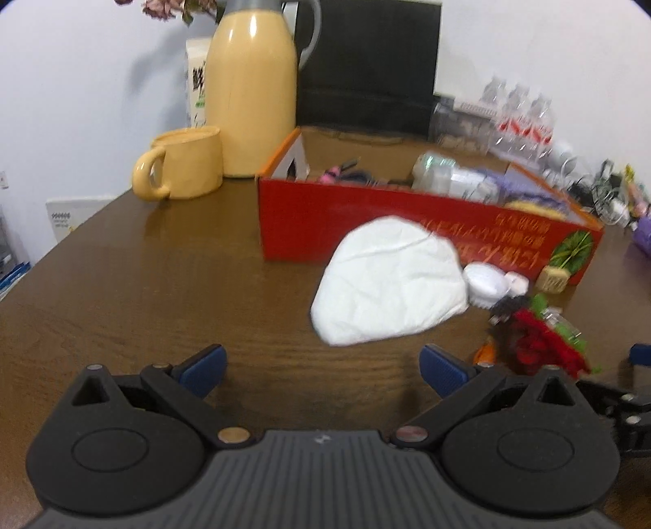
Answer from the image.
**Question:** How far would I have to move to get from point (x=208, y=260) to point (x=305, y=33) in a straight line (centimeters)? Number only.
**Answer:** 44.6

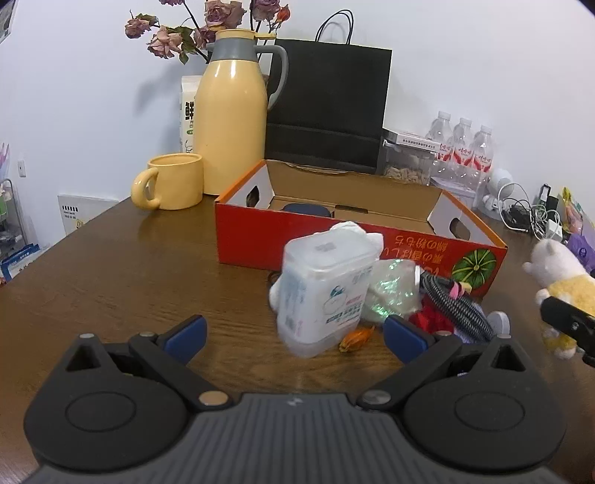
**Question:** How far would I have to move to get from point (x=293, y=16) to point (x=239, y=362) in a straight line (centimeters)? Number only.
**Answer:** 73.5

